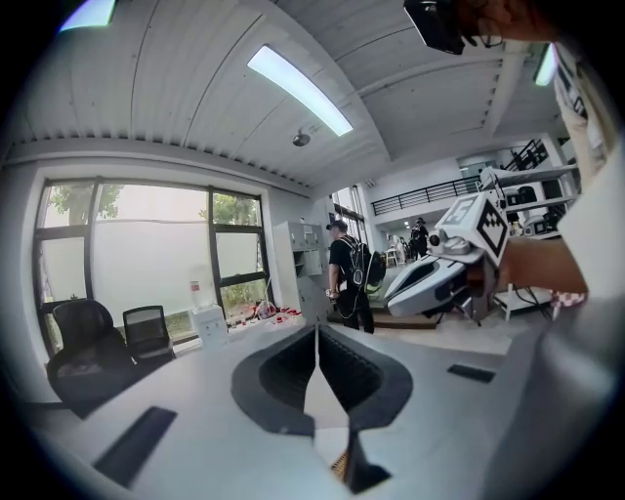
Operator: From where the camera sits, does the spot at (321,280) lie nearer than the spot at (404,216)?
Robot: Yep
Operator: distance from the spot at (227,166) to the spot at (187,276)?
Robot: 1.6 metres
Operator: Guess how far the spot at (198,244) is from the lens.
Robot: 1.8 metres
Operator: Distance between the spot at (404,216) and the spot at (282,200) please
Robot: 6.4 metres
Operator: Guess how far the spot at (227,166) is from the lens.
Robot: 1.8 metres
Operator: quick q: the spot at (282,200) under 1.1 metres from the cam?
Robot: Nope
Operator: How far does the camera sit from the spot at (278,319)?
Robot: 1.8 metres
